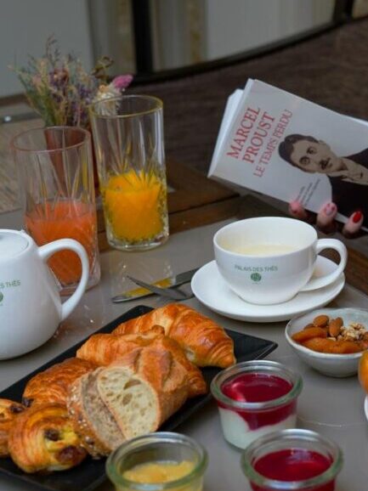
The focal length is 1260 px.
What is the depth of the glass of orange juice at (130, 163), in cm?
150.3
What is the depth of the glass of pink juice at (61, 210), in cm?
139.4
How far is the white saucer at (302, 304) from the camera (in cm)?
132.3
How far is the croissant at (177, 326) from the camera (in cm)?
118.9
